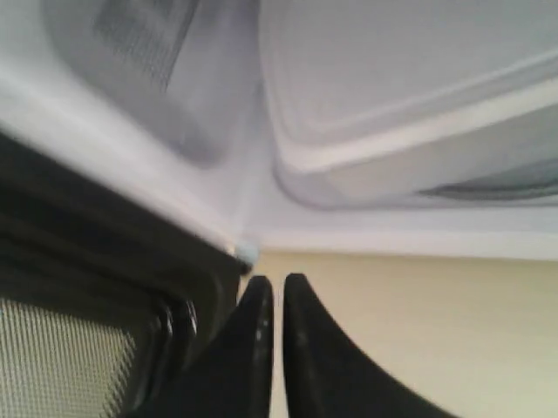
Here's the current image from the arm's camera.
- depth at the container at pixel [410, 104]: 6.2 in
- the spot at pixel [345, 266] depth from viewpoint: 10.6 in
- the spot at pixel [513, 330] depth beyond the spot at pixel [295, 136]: 1.2 in
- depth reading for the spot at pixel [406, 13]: 6.3 in
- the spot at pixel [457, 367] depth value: 8.5 in
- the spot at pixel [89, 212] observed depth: 7.6 in
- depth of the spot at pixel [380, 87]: 6.4 in
